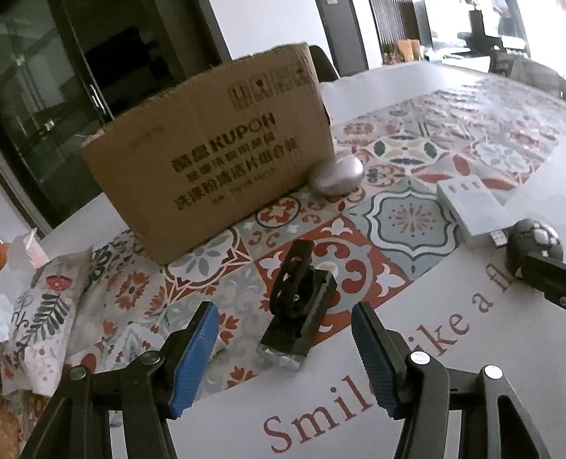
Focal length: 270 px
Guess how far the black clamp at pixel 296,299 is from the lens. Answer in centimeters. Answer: 16.2
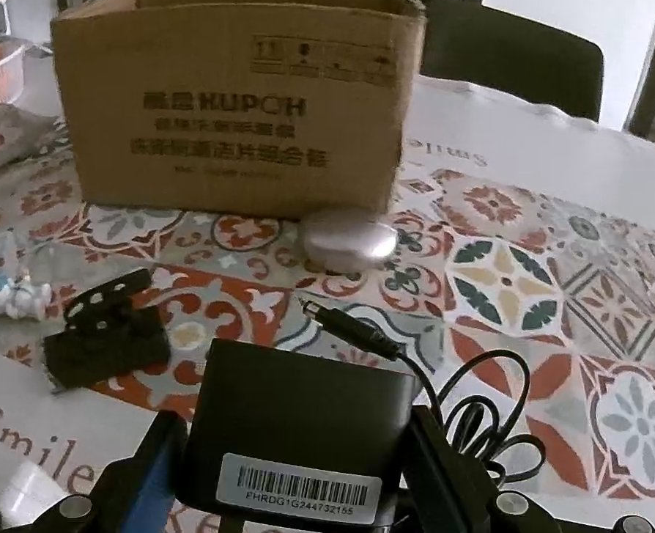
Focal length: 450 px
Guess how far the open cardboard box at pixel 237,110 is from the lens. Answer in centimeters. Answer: 26.3
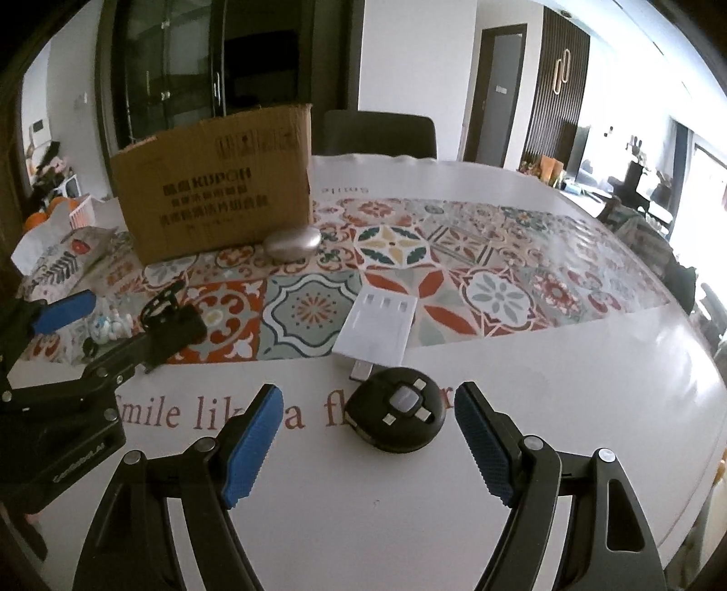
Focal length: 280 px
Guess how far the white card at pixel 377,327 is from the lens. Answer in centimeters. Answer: 20.4
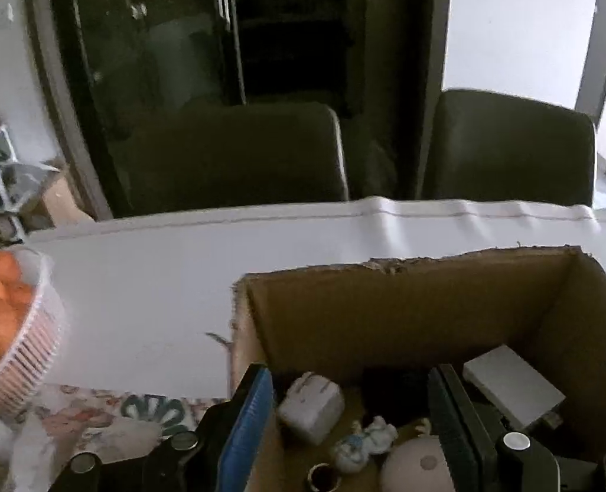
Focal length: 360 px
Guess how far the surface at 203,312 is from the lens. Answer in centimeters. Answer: 38.2
